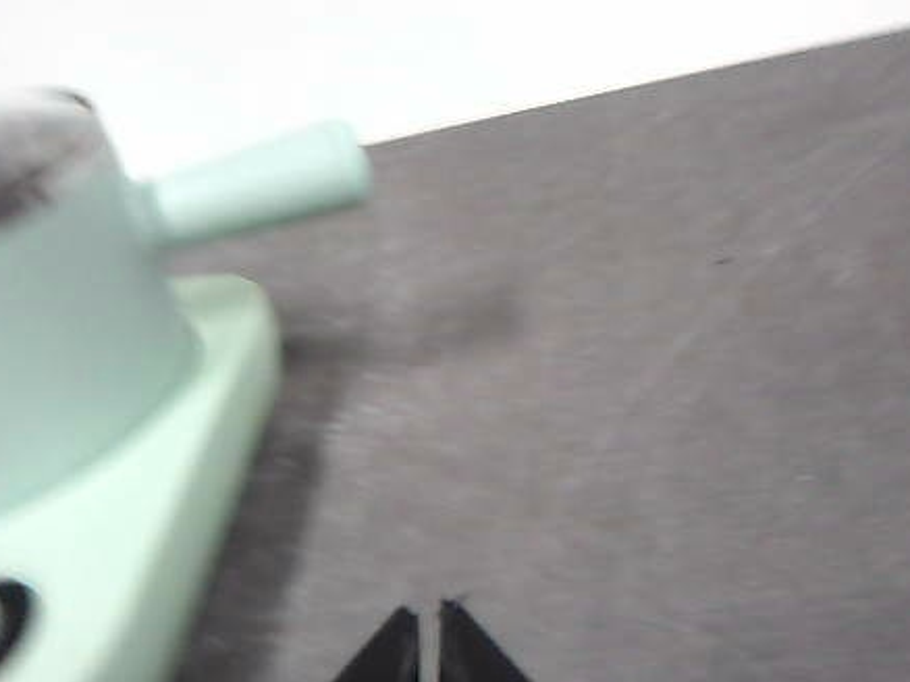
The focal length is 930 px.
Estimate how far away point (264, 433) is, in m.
0.408
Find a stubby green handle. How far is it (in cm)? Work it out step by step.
Position in the image: (308, 171)
Opposite edges: (150, 210), (363, 157)
Size in pixels = √((363 - 150)² + (210 - 157)²) = 219 px
Real size ≈ 7.7 cm
Depth = focal length × real size / size in pixels = 930 × 7.7 / 219 = 32.7 cm
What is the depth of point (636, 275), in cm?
44.1
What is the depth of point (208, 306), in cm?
38.9
